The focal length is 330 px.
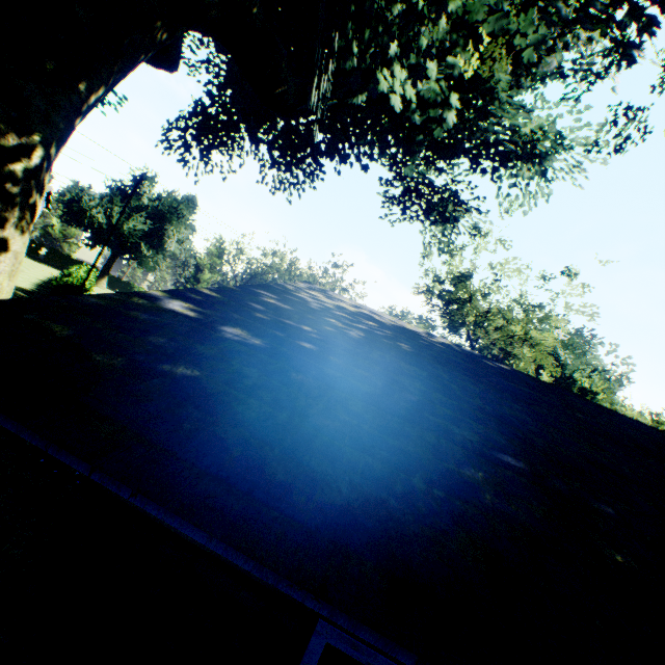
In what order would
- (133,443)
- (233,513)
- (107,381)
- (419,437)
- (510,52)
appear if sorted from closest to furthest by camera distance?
(233,513) → (133,443) → (107,381) → (419,437) → (510,52)

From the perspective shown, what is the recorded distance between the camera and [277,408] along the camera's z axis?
213 cm

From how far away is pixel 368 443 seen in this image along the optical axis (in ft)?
7.06

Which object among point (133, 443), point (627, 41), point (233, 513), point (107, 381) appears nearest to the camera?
point (233, 513)

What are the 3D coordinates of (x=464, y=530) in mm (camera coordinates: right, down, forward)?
(678, 1013, 1702)

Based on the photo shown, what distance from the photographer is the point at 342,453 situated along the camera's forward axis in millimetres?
1936

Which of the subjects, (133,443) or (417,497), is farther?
(417,497)

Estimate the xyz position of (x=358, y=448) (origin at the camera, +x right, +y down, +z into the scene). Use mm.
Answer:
(163, 715, 2051)

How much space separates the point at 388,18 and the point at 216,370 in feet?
27.2

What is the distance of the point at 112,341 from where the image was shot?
2.16 metres

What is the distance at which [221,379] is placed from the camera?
2215 millimetres

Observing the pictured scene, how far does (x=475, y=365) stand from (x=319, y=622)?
4.81 meters

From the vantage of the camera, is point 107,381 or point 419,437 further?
point 419,437

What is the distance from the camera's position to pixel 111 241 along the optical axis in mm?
62906

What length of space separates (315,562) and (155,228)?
75446 millimetres

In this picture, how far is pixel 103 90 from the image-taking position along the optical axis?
28.7 feet

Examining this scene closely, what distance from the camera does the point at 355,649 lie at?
88.7 inches

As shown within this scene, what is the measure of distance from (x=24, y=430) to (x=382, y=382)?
8.65ft

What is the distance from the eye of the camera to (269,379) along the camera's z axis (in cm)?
247

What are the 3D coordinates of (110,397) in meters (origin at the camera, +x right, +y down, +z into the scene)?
(-1.10, 0.32, 1.65)

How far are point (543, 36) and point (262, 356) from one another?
27.3 feet

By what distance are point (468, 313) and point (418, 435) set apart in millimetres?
27806

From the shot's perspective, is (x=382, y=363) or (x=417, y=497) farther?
(x=382, y=363)
